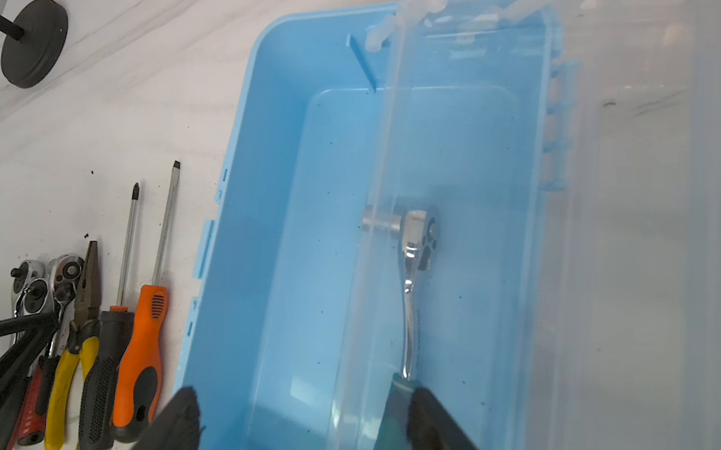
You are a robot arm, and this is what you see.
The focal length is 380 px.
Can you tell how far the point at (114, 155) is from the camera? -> 333 millimetres
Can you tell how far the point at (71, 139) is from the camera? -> 358 millimetres
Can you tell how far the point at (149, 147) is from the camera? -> 320 millimetres
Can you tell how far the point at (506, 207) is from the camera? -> 226 millimetres
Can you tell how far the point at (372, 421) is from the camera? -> 225 millimetres
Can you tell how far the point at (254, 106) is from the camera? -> 217 millimetres
